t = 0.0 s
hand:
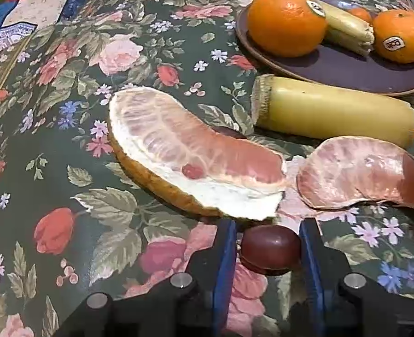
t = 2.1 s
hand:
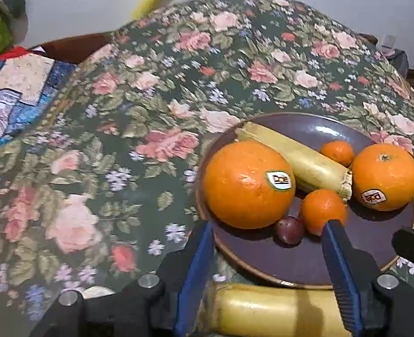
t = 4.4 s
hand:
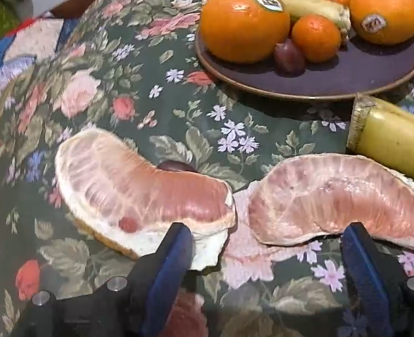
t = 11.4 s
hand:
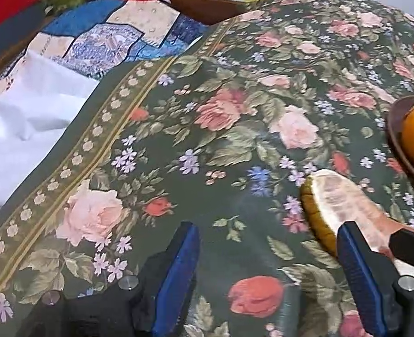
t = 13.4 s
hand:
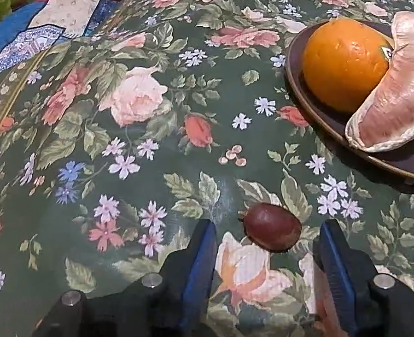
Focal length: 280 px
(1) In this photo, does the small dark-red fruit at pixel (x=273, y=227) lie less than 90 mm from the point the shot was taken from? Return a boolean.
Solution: false
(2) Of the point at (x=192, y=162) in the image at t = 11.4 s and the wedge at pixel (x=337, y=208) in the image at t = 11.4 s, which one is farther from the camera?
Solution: point at (x=192, y=162) in the image at t = 11.4 s
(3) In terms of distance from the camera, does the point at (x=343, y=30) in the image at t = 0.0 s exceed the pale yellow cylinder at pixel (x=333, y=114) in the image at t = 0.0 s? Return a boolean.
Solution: true
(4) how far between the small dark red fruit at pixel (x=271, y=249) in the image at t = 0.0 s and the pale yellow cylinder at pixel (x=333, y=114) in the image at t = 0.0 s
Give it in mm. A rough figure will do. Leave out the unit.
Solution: 93
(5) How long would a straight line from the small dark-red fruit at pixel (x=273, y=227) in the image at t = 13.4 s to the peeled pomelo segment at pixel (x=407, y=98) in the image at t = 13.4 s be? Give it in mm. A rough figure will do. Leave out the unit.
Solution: 99
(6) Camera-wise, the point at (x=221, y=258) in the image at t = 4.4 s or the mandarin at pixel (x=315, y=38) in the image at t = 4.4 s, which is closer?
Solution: point at (x=221, y=258) in the image at t = 4.4 s
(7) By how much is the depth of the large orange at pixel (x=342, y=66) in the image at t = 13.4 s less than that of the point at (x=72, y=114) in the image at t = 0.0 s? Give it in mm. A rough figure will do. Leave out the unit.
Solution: 31
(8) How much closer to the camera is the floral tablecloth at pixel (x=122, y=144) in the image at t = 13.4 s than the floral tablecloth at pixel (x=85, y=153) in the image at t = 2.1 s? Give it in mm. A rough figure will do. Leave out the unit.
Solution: 94
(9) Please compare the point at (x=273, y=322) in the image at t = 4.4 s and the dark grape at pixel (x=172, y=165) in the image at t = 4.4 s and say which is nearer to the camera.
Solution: point at (x=273, y=322) in the image at t = 4.4 s
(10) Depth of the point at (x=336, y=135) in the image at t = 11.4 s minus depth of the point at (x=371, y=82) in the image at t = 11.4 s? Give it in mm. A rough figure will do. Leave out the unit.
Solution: -111
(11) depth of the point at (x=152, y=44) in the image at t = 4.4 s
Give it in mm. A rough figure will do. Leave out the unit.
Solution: 240
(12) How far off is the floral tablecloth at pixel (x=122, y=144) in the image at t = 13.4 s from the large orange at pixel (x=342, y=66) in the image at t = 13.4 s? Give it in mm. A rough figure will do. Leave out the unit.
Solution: 133
